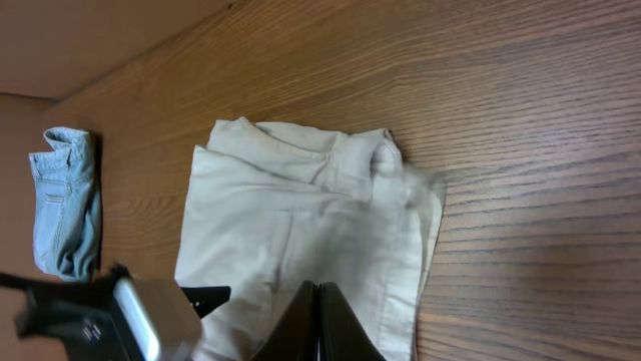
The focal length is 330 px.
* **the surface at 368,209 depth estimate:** 29.8 centimeters
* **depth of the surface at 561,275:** 22.5 centimeters
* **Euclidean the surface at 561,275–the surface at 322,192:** 19.9 centimeters
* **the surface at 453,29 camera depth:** 27.7 centimeters
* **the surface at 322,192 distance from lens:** 32.0 centimeters
